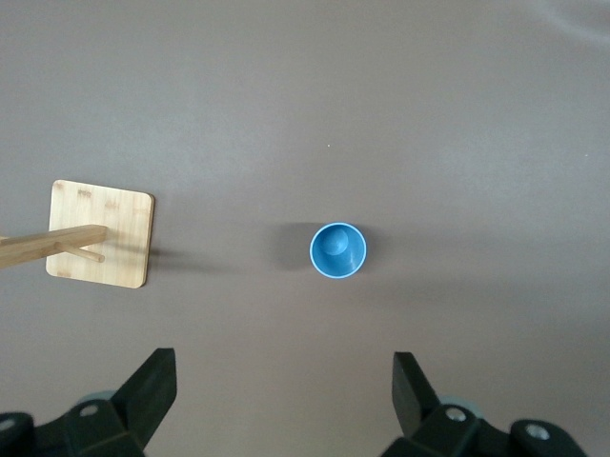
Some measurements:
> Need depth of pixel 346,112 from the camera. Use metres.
It's roughly 0.600 metres from the lens.
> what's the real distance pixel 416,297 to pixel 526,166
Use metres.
Best guess: 0.288 metres.
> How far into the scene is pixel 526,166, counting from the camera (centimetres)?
Depth: 61.7 centimetres.
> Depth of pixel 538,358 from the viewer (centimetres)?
65.6 centimetres from the camera.
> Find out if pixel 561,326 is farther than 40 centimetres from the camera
Yes
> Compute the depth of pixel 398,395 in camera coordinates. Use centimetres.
Its depth is about 14.0 centimetres.
